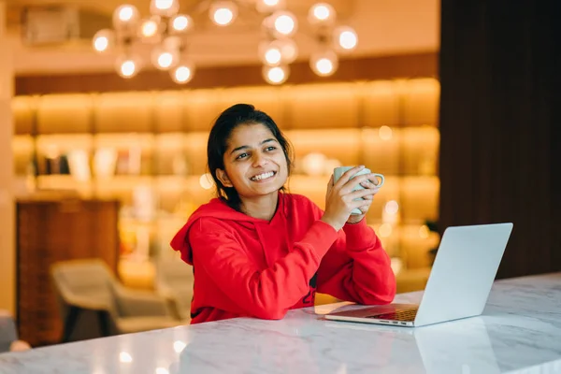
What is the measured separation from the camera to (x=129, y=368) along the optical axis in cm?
122

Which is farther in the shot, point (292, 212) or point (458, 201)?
point (458, 201)

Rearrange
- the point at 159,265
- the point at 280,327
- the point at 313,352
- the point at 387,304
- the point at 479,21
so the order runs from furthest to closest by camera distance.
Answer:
the point at 159,265
the point at 479,21
the point at 387,304
the point at 280,327
the point at 313,352

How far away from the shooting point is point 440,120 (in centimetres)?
398

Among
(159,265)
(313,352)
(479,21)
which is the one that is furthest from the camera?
(159,265)

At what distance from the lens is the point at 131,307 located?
20.8 ft

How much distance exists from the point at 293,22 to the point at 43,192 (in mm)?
3979

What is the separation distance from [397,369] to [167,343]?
16.8 inches

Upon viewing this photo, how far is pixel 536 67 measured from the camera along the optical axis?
11.2ft

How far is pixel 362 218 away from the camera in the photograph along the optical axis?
1.92 m

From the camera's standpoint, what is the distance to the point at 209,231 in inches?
74.7

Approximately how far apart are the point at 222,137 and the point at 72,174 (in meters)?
6.79

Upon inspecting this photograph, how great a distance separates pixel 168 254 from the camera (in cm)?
821

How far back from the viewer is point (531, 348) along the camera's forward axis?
4.52 ft

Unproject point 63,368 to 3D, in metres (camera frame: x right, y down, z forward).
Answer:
(-0.33, 0.28, 1.22)

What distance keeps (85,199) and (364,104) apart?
269cm

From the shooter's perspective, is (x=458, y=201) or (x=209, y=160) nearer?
(x=209, y=160)

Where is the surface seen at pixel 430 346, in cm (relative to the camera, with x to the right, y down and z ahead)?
(26, 28, 139)

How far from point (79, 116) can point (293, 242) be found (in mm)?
6987

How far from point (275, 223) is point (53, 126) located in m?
7.13

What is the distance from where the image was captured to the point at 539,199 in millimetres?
3400

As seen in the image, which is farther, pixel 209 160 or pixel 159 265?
pixel 159 265

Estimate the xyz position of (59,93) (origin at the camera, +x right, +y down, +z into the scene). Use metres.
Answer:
(-2.35, -0.99, 8.48)
